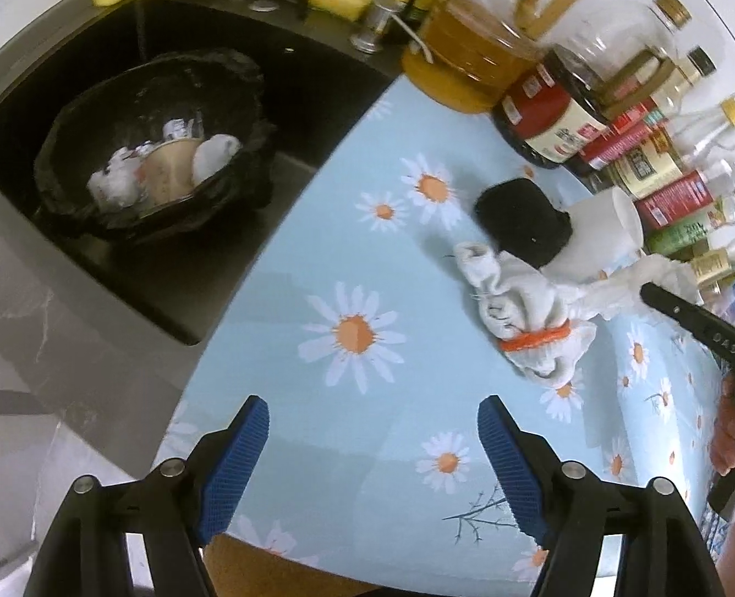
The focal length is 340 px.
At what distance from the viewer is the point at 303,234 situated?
0.211m

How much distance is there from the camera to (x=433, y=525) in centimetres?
18.4

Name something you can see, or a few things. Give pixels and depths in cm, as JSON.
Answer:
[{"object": "tablecloth", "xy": [318, 414], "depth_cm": 18.4}, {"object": "bin", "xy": [153, 139], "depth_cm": 35.3}]

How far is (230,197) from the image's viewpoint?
280 mm

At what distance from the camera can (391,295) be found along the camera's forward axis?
22.0 cm

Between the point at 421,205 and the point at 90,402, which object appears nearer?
the point at 90,402

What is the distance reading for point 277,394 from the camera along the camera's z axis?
0.180 meters

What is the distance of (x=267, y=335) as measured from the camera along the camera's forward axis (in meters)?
0.187

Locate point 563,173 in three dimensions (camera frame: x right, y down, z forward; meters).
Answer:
(0.231, -0.151, 0.337)

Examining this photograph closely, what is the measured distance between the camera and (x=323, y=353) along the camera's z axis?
0.641 feet

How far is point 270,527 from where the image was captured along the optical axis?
0.156 meters

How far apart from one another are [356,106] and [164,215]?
229mm

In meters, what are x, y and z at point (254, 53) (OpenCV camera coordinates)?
(-0.133, -0.287, 0.305)

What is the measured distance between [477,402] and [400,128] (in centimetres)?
22.8

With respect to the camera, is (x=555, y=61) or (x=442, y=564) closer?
(x=442, y=564)

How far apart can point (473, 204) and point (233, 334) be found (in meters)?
0.210

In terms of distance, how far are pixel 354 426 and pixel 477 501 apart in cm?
10.8

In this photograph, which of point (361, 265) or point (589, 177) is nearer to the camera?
point (361, 265)
